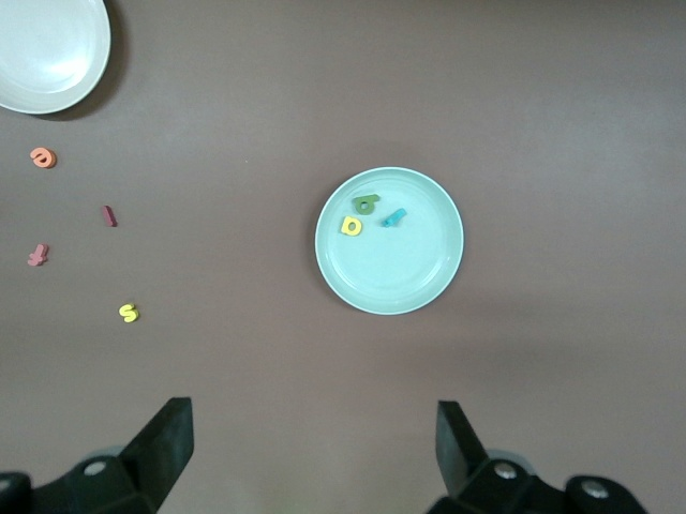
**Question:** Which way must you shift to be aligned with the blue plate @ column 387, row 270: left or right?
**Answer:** Right.

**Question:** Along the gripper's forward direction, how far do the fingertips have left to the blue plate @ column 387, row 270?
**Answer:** 0.417 meters.

